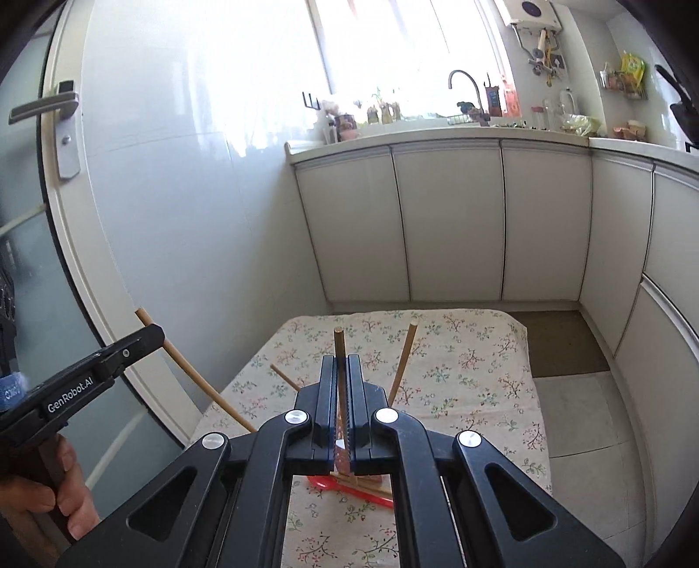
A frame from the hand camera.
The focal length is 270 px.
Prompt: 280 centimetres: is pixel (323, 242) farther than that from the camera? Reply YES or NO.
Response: NO

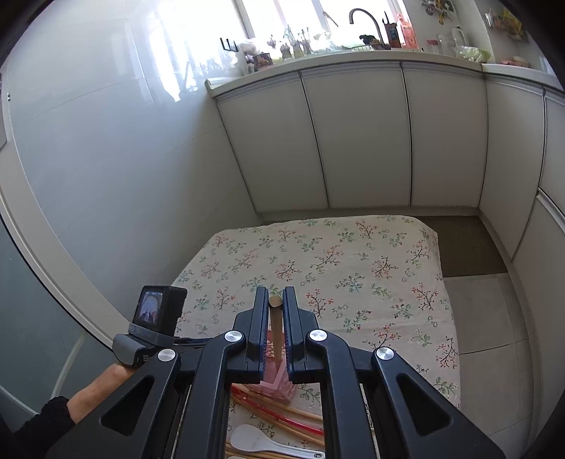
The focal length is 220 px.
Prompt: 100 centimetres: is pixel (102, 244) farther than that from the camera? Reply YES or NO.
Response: NO

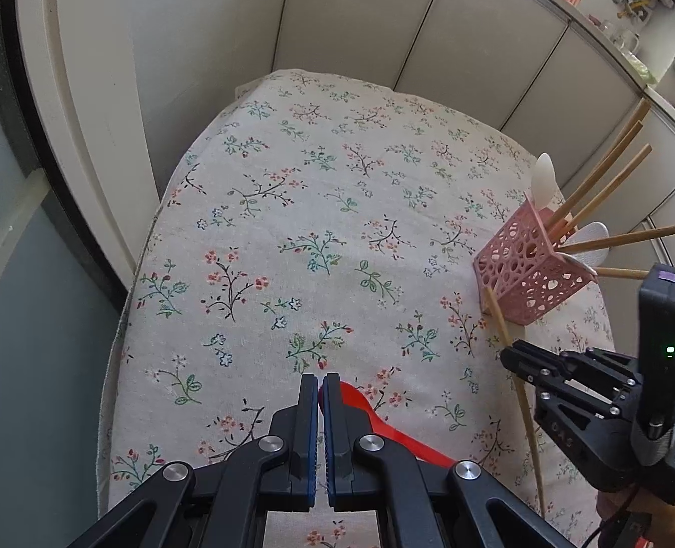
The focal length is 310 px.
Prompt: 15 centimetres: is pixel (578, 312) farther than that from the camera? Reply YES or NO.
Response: YES

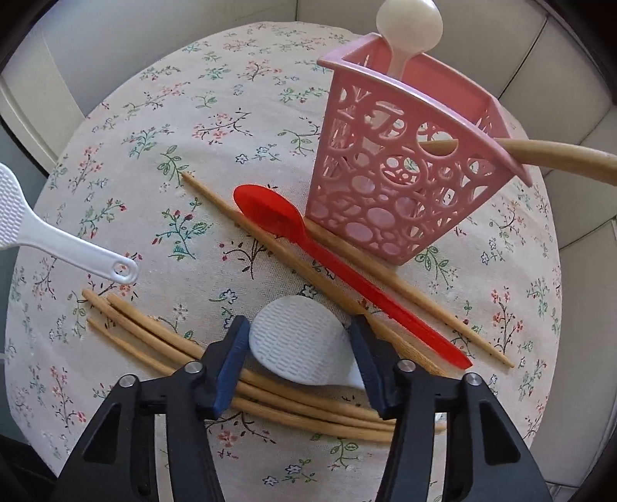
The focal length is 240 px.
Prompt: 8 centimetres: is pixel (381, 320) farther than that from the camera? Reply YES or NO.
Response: YES

